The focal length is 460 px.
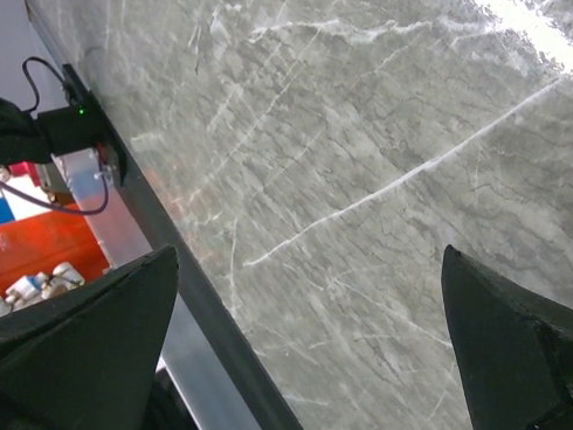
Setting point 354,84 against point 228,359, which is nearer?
point 354,84

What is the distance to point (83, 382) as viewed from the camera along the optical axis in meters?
0.097

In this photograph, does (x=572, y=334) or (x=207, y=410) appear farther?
(x=207, y=410)

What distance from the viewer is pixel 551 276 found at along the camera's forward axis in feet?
0.516

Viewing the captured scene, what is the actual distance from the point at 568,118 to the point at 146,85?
38.9cm

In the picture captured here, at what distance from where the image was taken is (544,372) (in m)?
0.076

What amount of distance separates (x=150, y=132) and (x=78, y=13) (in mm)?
192

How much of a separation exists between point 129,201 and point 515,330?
63.7 cm

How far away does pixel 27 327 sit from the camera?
0.087 meters

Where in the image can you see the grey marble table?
(409, 98)

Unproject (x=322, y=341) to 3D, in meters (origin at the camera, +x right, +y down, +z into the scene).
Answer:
(0.026, 0.091, 0.331)

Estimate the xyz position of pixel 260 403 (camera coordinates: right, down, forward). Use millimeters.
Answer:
(-28, 205, 507)

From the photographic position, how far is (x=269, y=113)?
276 millimetres

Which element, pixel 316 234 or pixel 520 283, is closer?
pixel 520 283

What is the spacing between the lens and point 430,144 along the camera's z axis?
18.1 cm

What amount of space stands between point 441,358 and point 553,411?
0.526 ft

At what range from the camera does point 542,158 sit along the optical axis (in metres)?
0.144

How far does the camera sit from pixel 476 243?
0.180 m
